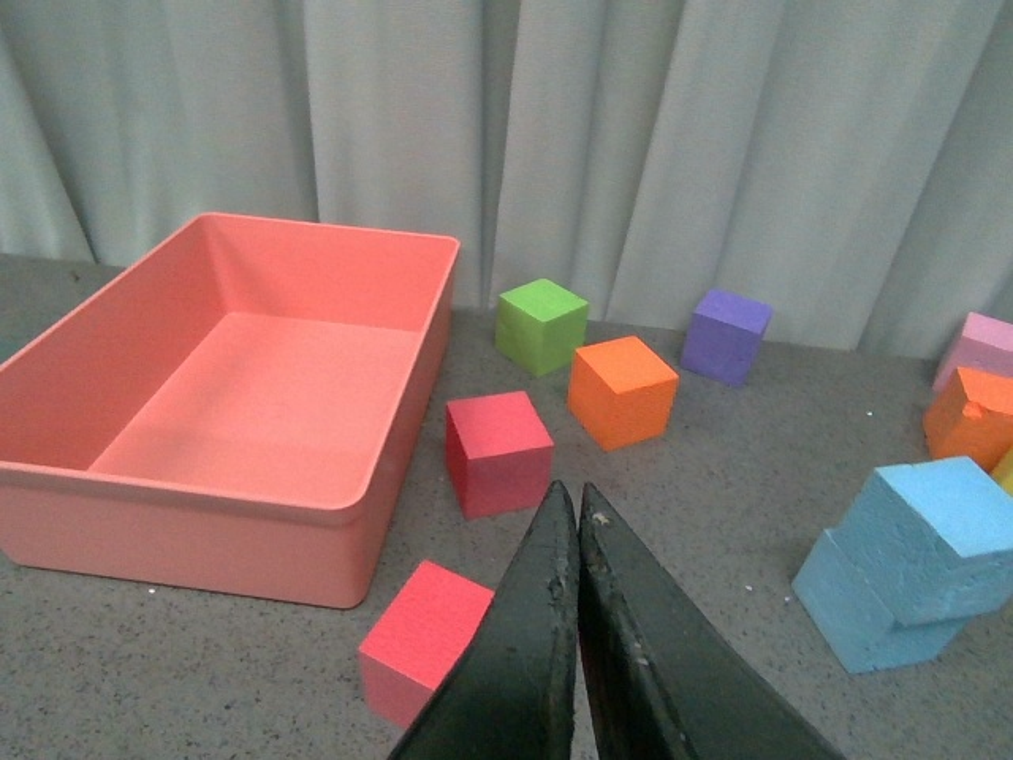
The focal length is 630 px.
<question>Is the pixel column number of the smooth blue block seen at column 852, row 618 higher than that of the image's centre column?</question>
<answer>yes</answer>
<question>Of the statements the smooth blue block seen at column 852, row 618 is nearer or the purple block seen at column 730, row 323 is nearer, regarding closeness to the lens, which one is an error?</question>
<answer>the purple block is nearer</answer>
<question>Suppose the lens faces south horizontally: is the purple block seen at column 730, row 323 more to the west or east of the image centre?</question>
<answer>west</answer>
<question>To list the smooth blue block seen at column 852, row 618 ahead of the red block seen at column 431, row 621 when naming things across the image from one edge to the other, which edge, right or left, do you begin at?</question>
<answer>right</answer>
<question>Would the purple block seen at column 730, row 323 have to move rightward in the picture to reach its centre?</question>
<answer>no</answer>
